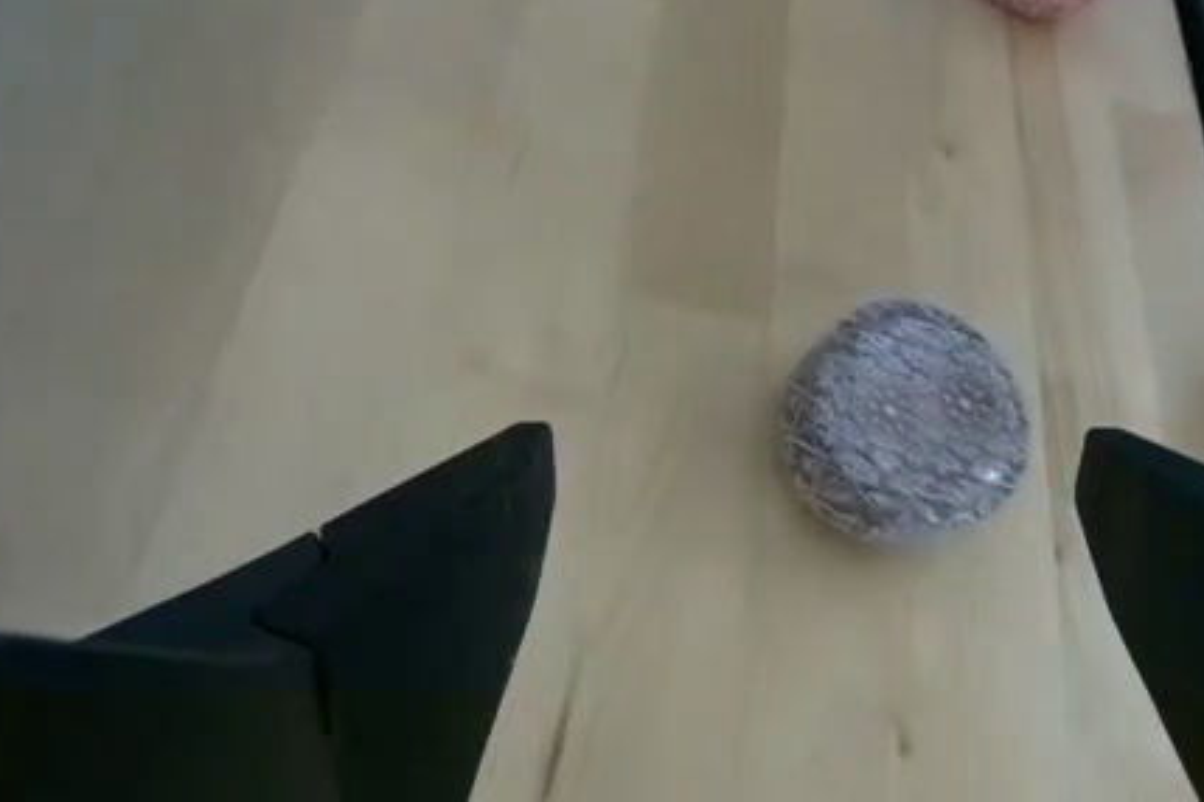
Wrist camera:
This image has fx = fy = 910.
Please check if the grey speckled puck's width goes beyond 100 millimeters. (Y/N)

N

Depth reading at the grey speckled puck? No need to be exact.

235 millimeters

